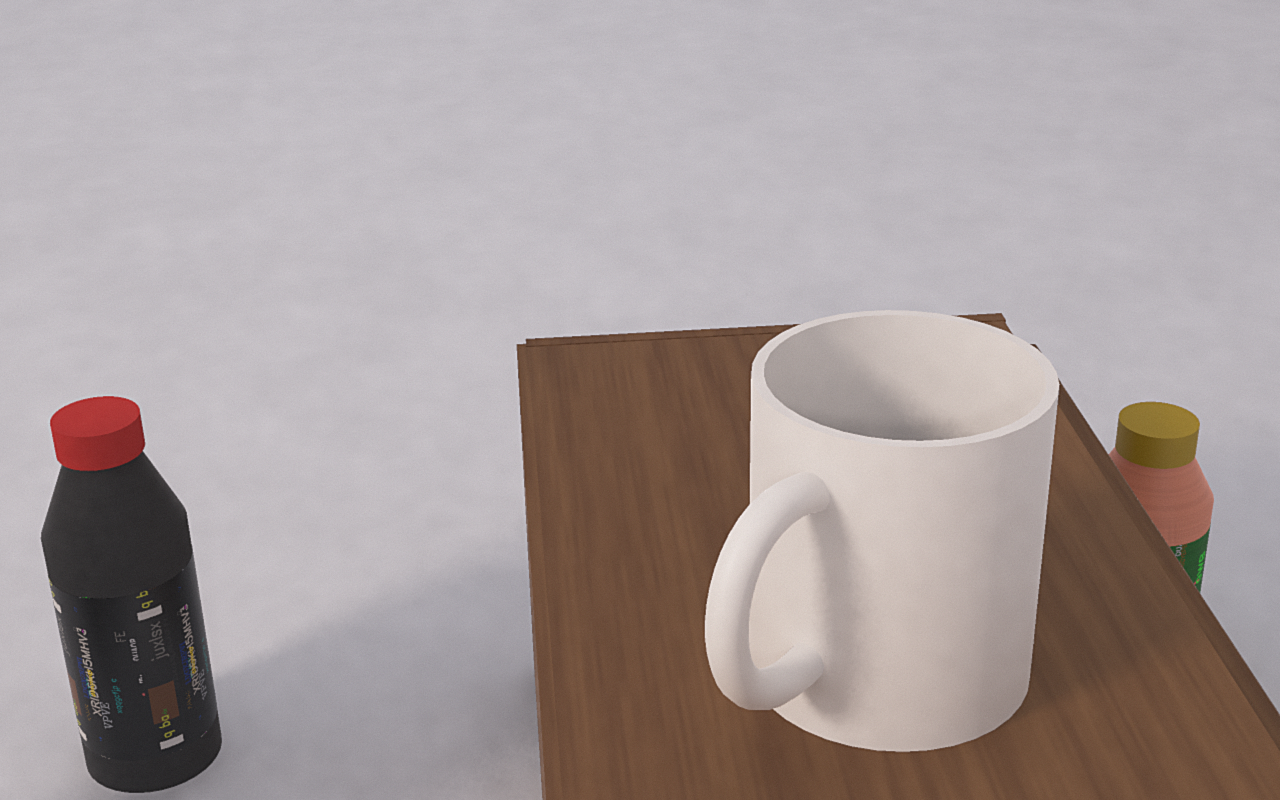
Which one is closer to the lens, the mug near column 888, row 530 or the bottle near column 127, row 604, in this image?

The mug

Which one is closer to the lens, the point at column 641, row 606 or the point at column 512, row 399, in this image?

The point at column 641, row 606

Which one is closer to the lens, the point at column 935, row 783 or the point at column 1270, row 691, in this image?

The point at column 935, row 783

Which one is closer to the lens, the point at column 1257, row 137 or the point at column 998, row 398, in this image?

The point at column 998, row 398

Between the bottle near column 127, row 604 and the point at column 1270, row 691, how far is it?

43.4 cm

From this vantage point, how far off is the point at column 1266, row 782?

43.3 cm

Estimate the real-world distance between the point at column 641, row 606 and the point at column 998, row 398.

11.6 cm

